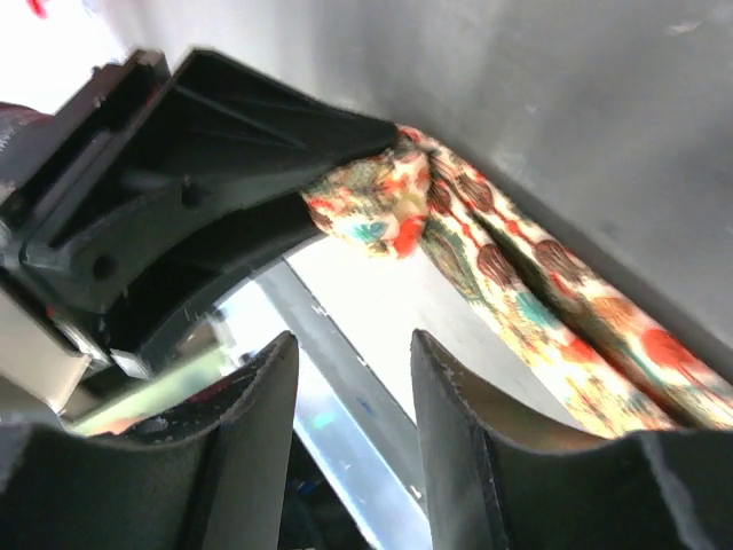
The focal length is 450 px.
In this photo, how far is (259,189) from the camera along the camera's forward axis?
147mm

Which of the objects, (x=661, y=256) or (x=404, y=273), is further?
(x=404, y=273)

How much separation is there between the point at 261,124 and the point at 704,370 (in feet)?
0.49

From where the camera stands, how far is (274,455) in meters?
0.10

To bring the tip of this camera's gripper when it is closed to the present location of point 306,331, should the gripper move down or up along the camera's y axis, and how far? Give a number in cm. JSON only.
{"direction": "down", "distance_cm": 3.1}

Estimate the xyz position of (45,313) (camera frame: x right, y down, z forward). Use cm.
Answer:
(-9.6, 1.0, 13.3)

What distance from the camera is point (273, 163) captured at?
14.6 cm

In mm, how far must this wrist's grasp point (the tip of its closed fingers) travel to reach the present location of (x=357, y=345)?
196

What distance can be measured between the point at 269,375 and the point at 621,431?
0.11 m

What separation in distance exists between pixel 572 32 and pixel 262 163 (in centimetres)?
9.4

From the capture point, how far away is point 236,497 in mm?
71

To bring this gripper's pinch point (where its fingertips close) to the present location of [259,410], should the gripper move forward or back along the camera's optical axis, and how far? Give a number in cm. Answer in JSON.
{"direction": "back", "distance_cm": 6.2}

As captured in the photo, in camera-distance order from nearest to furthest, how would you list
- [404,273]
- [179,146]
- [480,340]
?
[179,146] < [480,340] < [404,273]

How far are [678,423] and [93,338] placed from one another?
0.17m

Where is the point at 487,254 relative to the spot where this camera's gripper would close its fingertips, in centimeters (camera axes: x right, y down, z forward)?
(4.5, -2.8, 0.5)

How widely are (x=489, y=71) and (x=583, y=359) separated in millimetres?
90

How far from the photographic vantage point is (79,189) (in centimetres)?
11.8

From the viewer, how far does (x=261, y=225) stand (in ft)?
0.57

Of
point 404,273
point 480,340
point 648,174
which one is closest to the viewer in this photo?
point 648,174

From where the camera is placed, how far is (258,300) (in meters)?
0.54

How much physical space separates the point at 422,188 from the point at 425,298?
7.5 centimetres

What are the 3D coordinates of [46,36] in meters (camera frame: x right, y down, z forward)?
(-0.464, -0.352, 0.644)

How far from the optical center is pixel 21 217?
112mm

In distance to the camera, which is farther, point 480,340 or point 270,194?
point 480,340

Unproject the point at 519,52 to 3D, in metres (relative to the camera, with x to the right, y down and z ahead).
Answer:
(0.040, -0.060, 0.118)

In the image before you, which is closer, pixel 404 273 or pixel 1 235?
pixel 1 235

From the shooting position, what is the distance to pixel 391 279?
0.798 feet
